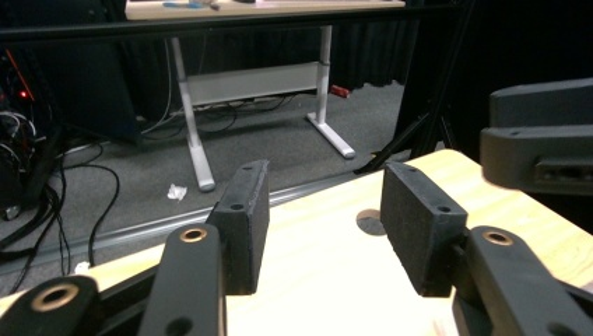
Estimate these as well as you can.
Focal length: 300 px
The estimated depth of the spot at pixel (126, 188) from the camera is 1.37 m.
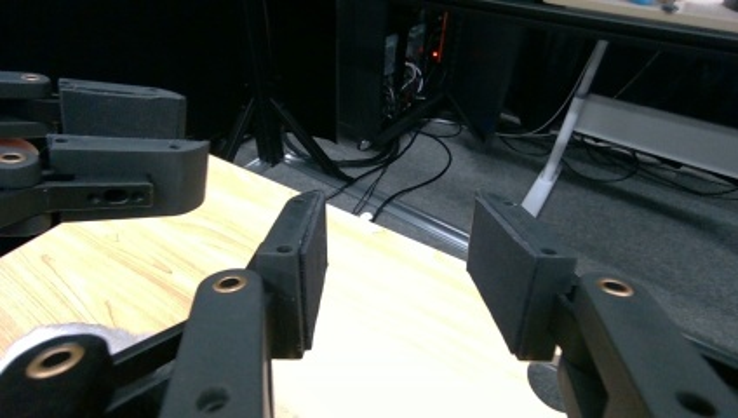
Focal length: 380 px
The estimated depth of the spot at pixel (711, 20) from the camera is 0.73 m.
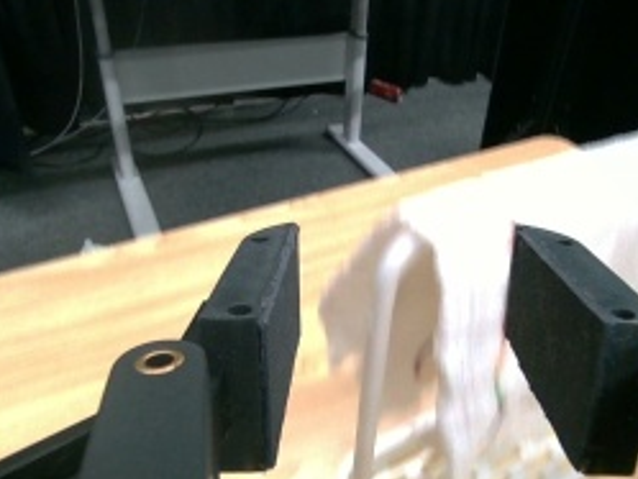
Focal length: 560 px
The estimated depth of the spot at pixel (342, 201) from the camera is 0.51 m.
